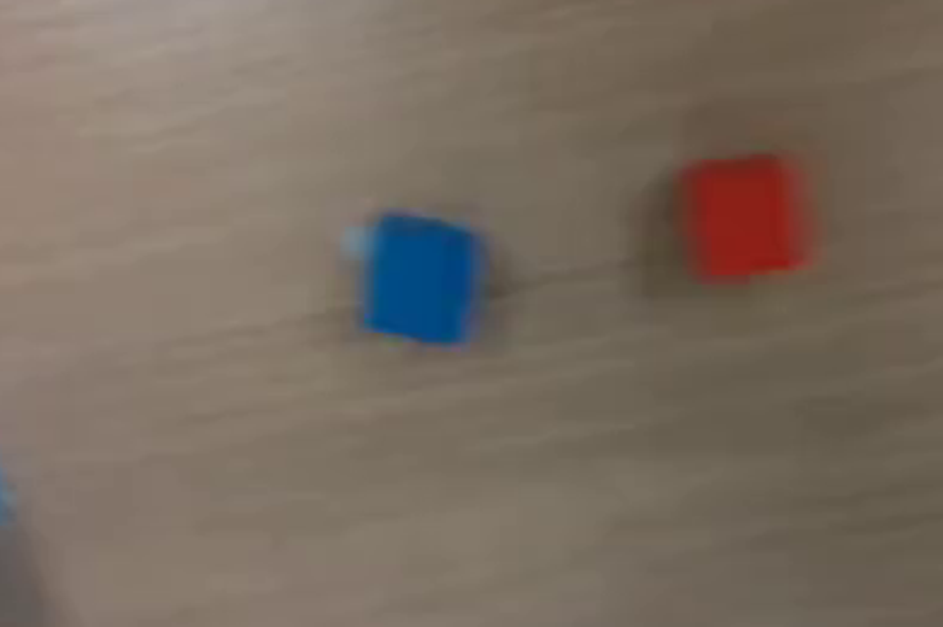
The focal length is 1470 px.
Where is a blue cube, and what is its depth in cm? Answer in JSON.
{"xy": [425, 259], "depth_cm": 34.9}
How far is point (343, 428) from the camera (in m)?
0.39
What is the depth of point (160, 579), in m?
0.40
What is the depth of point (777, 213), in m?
0.35
